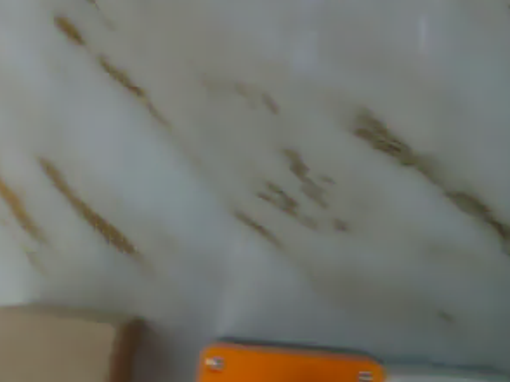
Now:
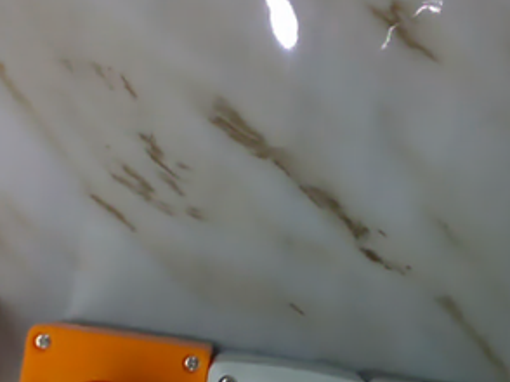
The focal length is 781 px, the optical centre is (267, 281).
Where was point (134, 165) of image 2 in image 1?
[278, 182]
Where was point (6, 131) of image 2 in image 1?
[148, 155]
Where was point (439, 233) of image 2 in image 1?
out of view
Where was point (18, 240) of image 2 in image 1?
[165, 262]
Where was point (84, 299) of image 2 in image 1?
[233, 317]
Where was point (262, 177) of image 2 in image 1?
[404, 186]
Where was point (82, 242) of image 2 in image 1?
[228, 261]
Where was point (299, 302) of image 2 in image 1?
[447, 310]
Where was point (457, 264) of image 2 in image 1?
out of view
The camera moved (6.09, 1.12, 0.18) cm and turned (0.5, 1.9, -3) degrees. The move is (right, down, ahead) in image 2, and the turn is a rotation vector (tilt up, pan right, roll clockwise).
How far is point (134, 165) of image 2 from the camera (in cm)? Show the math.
In image 1: (278, 182)
Lens distortion: small
Corrected for the turn = (278, 182) rotated by (-0.5, -1.9, 3) degrees = (257, 189)
Disparity in x = 257 - 134 = 123 px
Pixels from centre = 257 - 267 = -10 px
Depth = (focal length * move right - pixels from centre * move ahead) / disparity = (781 * 6.09 - (-10) * 0.18) / 123 = (4756.29 - (-1.8)) / 123 = 4758.09 / 123 = 38.7 cm
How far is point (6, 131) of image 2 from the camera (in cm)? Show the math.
In image 1: (148, 155)
Lens distortion: small
Corrected for the turn = (148, 155) rotated by (-0.5, -1.9, 3) degrees = (128, 155)
Disparity in x = 128 - 6 = 122 px
Pixels from centre = 128 - 267 = -139 px
Depth = (focal length * move right - pixels from centre * move ahead) / disparity = (781 * 6.09 - (-139) * 0.18) / 122 = (4756.29 - (-25.02)) / 122 = 4781.31 / 122 = 39.2 cm
